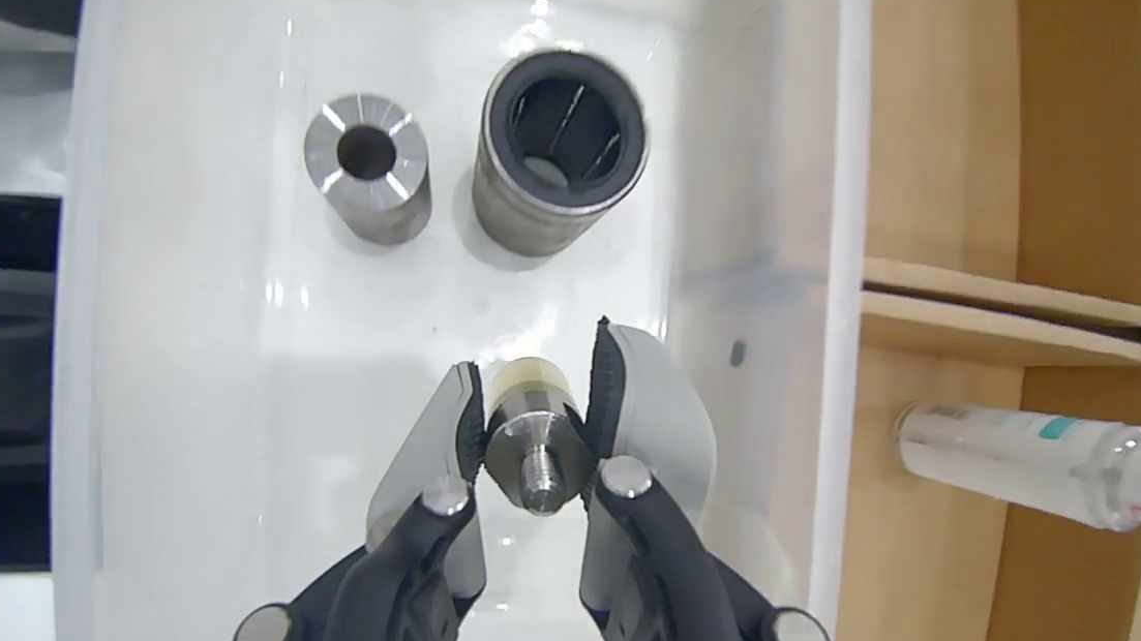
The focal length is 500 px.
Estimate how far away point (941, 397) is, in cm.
26.2
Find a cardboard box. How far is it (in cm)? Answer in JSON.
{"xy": [953, 616], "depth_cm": 27.2}
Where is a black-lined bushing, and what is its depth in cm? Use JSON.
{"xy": [561, 151], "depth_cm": 19.1}
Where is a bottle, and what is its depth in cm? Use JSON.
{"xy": [1027, 451], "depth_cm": 19.0}
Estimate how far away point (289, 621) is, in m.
0.071
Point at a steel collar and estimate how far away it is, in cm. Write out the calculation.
Pixel: (366, 168)
Opposite edges: (310, 173), (428, 166)
Size in the image = sqrt((428 - 310)**2 + (173 - 166)**2) = 118 px
Physical size ~ 3.7 cm
Distance = focal length * physical size / size in the image = 500 * 3.7 / 118 = 15.7 cm
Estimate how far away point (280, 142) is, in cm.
19.6
